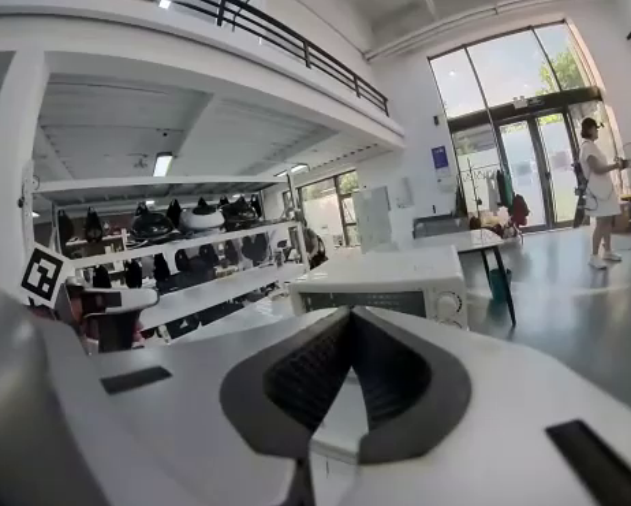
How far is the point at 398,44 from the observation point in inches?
104.69

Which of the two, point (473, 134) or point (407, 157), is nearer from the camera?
point (473, 134)

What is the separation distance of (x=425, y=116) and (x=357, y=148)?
5.473ft

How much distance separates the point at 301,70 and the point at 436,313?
2444 millimetres

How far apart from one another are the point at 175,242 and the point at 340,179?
4599 mm

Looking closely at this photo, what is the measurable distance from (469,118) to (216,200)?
4462 millimetres

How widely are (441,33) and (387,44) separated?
1193 millimetres

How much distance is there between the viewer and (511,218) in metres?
2.60

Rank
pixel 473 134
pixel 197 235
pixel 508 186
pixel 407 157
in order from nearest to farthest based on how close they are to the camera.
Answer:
pixel 197 235 < pixel 508 186 < pixel 473 134 < pixel 407 157

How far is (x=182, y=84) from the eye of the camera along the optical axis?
4.003 feet

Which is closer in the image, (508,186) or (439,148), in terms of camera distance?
(508,186)

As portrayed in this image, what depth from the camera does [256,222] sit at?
171.6 cm

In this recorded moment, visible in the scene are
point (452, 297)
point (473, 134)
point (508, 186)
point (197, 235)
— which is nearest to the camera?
point (452, 297)

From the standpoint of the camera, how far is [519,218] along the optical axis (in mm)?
2510

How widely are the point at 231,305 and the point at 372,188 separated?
11.536 feet

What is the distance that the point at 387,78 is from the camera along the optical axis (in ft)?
11.04

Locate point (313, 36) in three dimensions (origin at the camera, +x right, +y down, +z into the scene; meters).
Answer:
(-0.209, -3.438, 2.244)

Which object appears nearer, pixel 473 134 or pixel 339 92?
pixel 339 92

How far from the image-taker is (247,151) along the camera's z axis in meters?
3.54

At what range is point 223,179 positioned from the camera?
1.48 metres

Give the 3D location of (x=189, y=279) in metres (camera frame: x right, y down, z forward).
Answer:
(-1.187, 0.281, 1.890)

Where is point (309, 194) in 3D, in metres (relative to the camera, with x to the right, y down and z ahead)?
(-0.203, -1.640, 5.752)

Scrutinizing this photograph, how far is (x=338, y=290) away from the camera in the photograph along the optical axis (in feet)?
1.58
